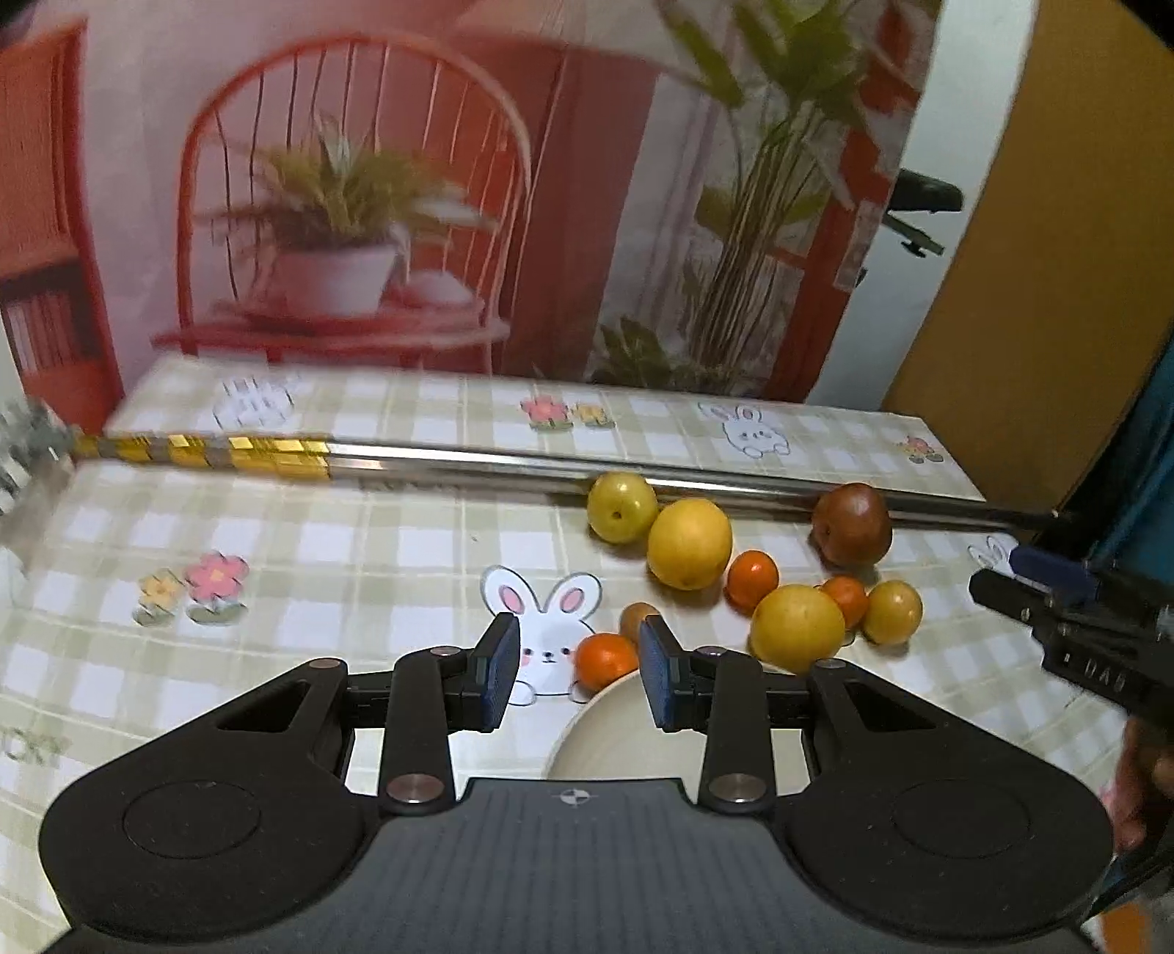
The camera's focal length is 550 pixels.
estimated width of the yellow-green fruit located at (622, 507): 5 cm.
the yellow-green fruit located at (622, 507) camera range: 35 cm.
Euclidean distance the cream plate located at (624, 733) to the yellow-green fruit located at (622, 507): 14 cm.
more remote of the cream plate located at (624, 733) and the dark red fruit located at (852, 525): The dark red fruit.
